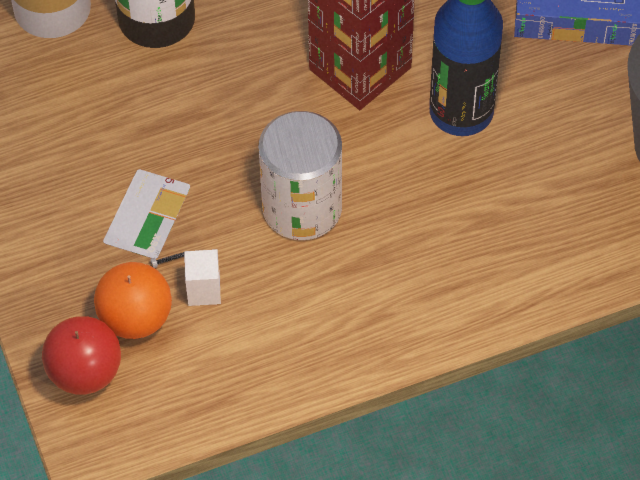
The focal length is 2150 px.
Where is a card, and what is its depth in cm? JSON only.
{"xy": [147, 214], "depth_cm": 199.2}
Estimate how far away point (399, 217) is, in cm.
198.9
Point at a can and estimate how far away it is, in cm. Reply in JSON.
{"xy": [301, 175], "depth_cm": 188.4}
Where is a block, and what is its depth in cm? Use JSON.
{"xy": [202, 277], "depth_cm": 190.3}
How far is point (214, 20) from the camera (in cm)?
210.9
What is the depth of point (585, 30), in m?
2.074
